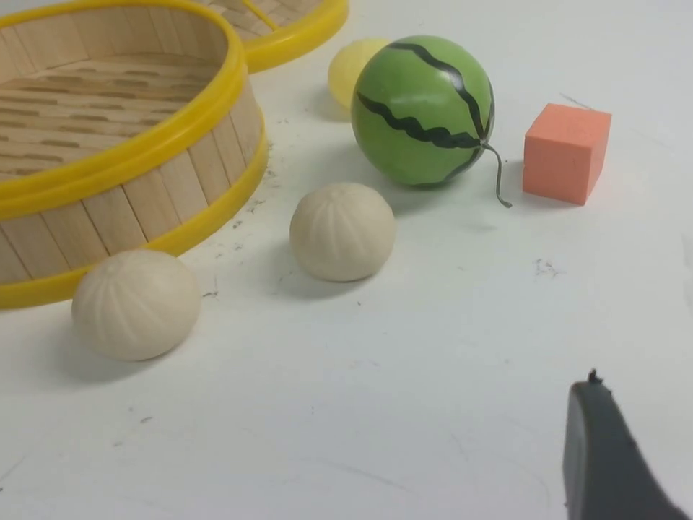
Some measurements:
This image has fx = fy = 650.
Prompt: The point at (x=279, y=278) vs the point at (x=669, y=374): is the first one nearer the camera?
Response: No

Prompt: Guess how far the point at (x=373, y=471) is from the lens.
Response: 240 mm

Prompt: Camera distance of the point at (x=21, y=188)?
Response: 297 mm

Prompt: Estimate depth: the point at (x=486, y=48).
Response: 483 mm

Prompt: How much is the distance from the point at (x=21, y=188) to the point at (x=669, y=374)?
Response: 281 mm

